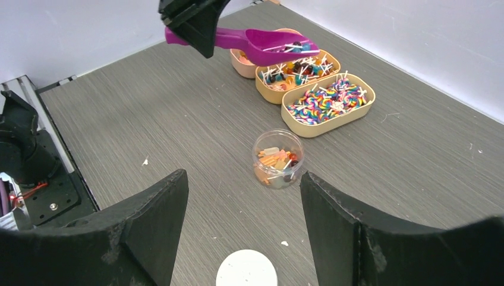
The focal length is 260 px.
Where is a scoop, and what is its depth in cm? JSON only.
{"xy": [271, 47], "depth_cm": 38.2}
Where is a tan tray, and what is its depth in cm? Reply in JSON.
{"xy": [308, 131], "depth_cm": 47.6}
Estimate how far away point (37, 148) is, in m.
0.400
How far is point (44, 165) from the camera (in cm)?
41.2
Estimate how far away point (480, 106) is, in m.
0.554
